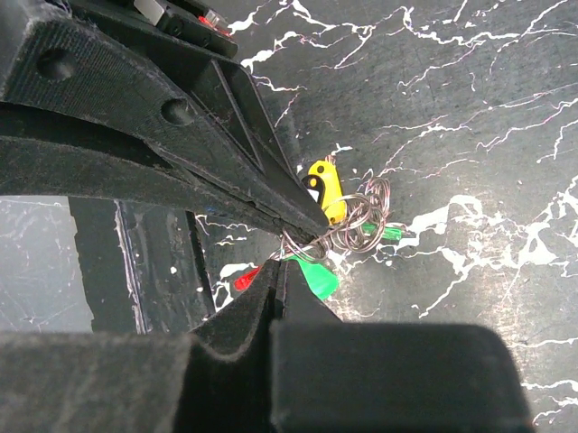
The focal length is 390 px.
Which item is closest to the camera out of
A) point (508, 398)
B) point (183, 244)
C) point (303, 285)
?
point (508, 398)

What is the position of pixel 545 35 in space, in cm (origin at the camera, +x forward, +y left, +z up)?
(25.4, -17.0, 12.0)

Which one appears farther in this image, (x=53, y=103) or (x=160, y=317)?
(x=160, y=317)

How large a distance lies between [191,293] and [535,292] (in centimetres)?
25.7

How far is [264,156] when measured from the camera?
155 millimetres

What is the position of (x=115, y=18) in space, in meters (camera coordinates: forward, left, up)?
(0.101, 0.044, 0.051)

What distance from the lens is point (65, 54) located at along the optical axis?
87mm

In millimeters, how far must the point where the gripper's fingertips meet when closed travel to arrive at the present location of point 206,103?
68

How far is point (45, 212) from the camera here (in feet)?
1.247

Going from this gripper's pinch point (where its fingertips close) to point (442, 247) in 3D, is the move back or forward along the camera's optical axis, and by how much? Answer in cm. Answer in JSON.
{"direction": "forward", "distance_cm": 12.0}

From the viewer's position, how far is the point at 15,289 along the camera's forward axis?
0.391m

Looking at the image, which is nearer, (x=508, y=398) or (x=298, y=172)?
(x=508, y=398)

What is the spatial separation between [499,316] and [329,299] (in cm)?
11.7

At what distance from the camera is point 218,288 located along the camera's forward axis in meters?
0.321

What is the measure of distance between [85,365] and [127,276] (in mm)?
342

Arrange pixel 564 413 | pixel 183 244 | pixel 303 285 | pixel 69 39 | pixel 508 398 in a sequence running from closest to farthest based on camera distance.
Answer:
1. pixel 508 398
2. pixel 69 39
3. pixel 303 285
4. pixel 564 413
5. pixel 183 244

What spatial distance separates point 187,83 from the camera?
145mm

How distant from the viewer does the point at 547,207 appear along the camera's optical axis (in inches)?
9.85

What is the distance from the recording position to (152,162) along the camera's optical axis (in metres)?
0.124

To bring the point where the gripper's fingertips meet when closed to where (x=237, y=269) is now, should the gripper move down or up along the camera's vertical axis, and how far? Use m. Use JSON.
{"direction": "down", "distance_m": 0.023}

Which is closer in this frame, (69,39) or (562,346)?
(69,39)

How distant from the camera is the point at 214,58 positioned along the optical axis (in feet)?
0.480

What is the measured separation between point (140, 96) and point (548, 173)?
256 mm

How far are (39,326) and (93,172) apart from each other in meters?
0.343

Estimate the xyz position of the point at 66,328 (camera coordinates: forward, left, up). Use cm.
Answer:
(36.9, 20.8, -10.5)

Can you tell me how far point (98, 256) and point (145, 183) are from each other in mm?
269

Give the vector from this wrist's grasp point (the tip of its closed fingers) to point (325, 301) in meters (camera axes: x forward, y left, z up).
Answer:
(0.144, -0.031, -0.045)
